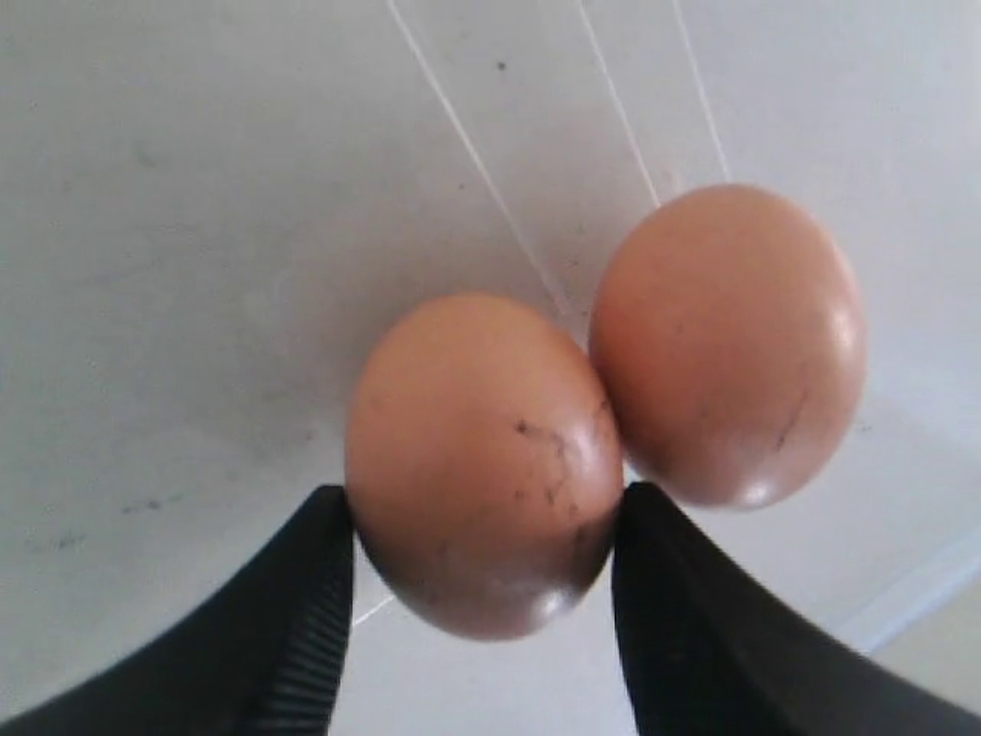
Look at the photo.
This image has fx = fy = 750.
Should the arm shift up or down, in the image from its camera, to be aimed at the brown egg at pixel x=727, y=330?
=> Go up.
Relative to my fingertips, how far to the side is the brown egg at pixel x=727, y=330, in inches?
=> My estimate is 1.4 inches right.
